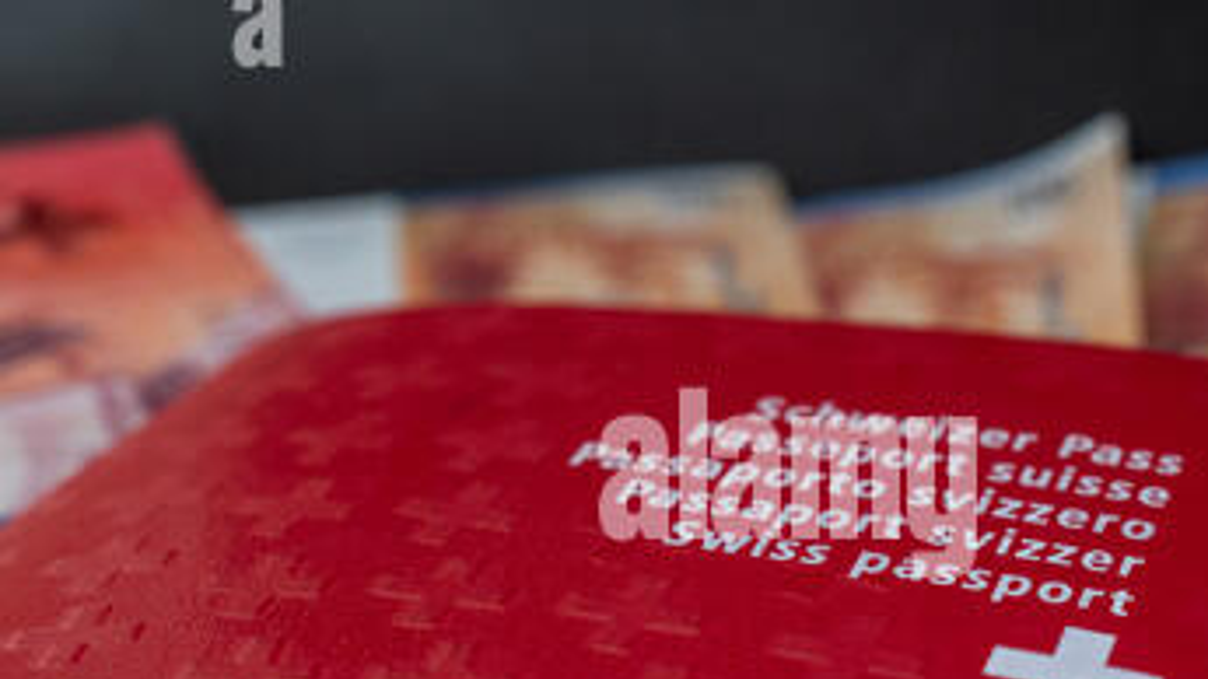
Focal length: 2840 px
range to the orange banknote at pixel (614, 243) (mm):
288
